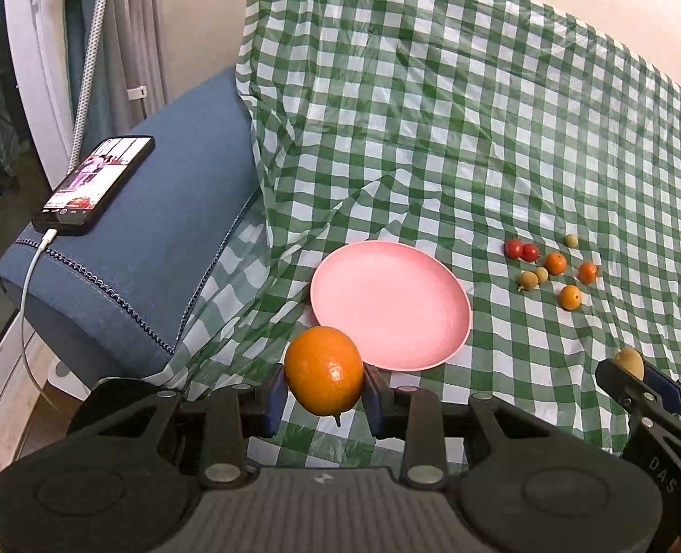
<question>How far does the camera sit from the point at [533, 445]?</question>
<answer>It's about 6.3 centimeters away.</answer>
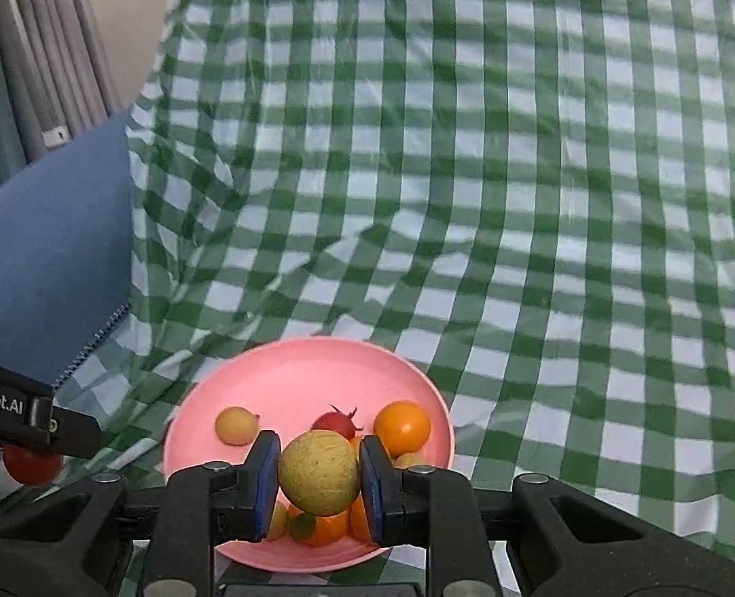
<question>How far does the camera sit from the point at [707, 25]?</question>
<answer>It's about 46.0 centimeters away.</answer>
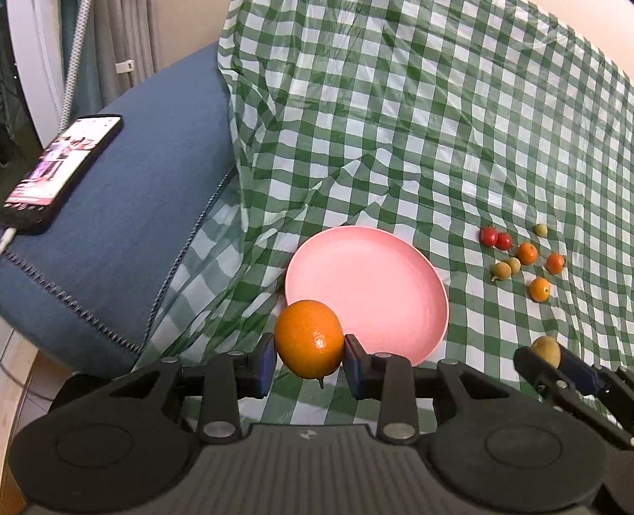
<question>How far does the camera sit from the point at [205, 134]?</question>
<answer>It's about 32.9 centimeters away.</answer>
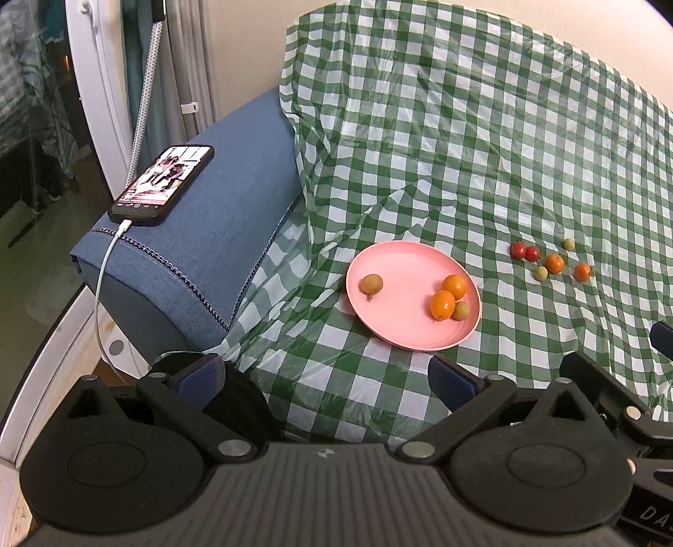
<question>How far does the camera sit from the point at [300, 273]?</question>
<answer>It's about 43.8 centimeters away.</answer>
